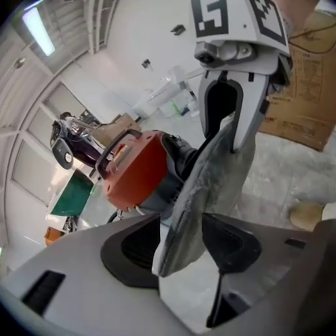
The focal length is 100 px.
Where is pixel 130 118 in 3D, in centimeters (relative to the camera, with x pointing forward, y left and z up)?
(188.2, 79.2, 100.5)

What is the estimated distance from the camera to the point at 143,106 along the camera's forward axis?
2264 mm

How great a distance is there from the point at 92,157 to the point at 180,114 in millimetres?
1553

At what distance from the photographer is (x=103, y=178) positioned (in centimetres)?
21.9

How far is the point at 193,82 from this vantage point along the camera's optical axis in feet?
1.80

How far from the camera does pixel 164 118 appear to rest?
164.2cm

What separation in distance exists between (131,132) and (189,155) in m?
0.16

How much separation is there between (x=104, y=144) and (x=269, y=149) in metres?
2.31

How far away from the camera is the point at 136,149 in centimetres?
19.4

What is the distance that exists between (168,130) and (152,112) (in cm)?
158.9

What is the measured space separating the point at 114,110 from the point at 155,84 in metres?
1.42

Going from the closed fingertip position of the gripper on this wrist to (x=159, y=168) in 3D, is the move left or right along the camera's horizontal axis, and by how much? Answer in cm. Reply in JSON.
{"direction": "left", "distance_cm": 3.9}

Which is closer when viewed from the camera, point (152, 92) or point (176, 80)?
point (176, 80)

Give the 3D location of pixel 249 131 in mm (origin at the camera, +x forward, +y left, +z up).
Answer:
(84, -89, 41)

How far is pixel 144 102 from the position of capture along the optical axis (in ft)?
7.26

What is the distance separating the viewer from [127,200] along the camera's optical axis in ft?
0.56

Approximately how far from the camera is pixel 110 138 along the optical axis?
5.835ft

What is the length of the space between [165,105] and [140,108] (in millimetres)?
1246

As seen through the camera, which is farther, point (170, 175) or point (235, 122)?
point (170, 175)

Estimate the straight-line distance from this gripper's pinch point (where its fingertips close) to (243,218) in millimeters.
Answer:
399

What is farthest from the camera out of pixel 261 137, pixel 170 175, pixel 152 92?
pixel 152 92

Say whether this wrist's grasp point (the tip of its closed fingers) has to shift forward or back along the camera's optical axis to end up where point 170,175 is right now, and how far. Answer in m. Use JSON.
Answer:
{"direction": "forward", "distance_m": 0.080}

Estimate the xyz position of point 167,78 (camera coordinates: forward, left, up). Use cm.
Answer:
(122.7, 4.9, 138.5)

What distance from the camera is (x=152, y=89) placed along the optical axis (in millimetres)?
2190

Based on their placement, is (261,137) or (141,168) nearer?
(141,168)

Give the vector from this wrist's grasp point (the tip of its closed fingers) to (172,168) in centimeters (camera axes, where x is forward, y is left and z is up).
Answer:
(6.8, 1.6, 5.0)

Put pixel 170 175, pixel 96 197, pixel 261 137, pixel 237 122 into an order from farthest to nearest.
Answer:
pixel 96 197 > pixel 261 137 > pixel 170 175 > pixel 237 122
